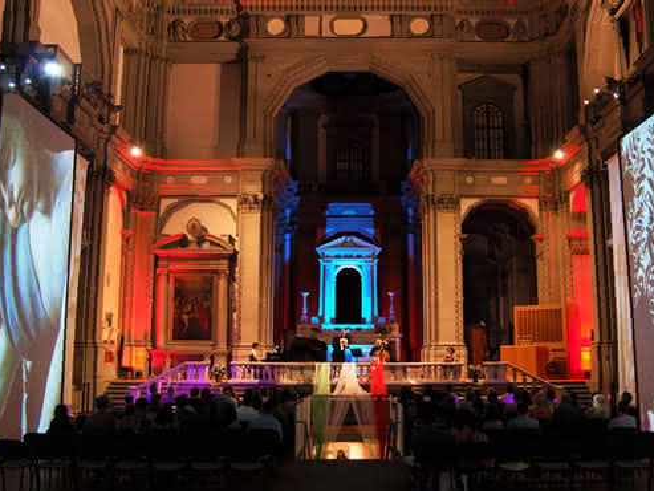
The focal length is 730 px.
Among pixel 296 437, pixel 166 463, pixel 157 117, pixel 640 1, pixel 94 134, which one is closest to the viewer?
pixel 166 463

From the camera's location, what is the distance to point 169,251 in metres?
24.5

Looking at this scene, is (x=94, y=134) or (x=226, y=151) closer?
(x=94, y=134)

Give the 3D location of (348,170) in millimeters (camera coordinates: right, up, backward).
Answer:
(1010, 3548, -34329)

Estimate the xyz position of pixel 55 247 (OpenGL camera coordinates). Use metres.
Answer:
(-5.15, -0.04, -13.90)

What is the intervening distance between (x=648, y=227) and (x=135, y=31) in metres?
18.2

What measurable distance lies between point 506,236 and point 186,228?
14.4m

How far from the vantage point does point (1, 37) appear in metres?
16.0

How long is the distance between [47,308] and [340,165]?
22219 mm

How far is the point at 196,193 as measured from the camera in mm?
25515

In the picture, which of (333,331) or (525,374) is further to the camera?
(333,331)

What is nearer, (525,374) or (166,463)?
(166,463)

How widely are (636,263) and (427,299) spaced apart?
458 inches

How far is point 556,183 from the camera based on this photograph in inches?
976

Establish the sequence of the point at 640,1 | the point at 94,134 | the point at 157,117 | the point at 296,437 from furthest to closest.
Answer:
1. the point at 157,117
2. the point at 94,134
3. the point at 640,1
4. the point at 296,437

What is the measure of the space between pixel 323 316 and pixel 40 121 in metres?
19.1

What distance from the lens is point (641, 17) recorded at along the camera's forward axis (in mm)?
17600

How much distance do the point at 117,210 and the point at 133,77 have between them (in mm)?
4783

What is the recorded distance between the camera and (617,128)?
60.7 feet

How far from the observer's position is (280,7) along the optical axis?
87.1 ft

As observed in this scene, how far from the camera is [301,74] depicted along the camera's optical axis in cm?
2638

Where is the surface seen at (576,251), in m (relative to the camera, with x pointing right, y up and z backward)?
(8.33, -0.20, -24.01)

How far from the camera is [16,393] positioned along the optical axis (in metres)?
12.1
